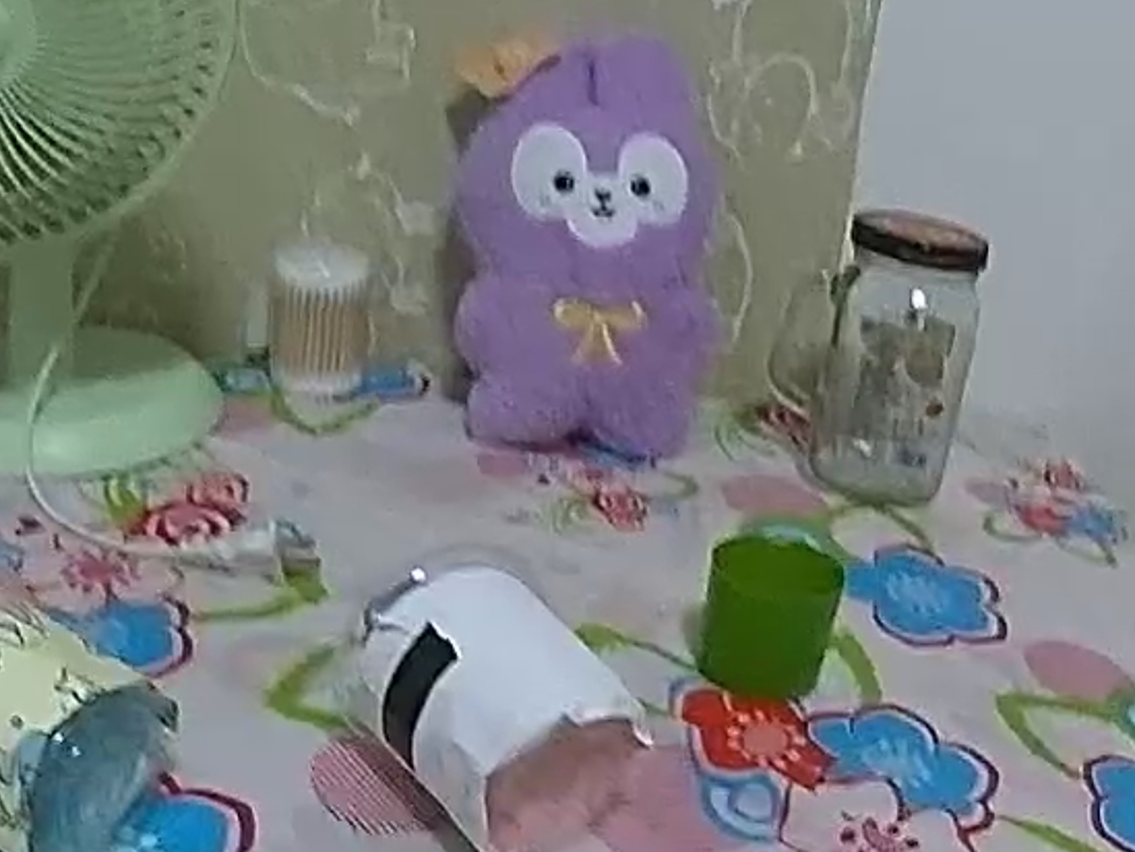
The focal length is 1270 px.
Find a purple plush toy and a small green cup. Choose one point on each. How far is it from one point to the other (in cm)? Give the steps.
Purple plush toy: at (590, 183), depth ≈ 63.4 cm
Small green cup: at (774, 584), depth ≈ 49.1 cm
Difference across the image ≈ 20.5 cm
Depth difference = 63.4 - 49.1 = 14.3 cm
Total distance = √(difference across the image² + depth difference²) = √(20.5² + 14.3²) = 25.0 cm
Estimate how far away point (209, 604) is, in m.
0.50
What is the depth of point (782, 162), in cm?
71.2
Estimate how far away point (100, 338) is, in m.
0.70
